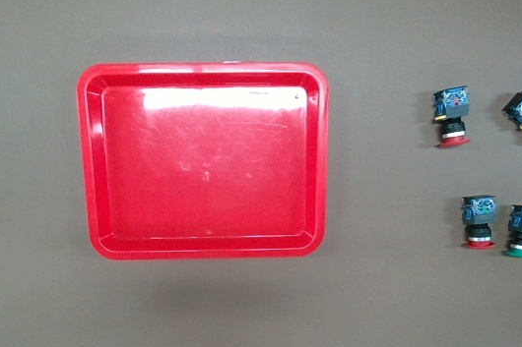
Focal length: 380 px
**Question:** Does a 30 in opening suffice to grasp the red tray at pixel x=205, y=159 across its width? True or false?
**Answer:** true

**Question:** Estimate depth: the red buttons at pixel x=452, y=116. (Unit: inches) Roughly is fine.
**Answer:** I'd say 20 in.

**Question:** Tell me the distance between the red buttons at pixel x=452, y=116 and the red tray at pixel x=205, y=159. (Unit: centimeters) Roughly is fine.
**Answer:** 35 cm or so.

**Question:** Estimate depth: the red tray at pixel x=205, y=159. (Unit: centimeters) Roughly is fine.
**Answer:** Roughly 54 cm from the viewpoint.

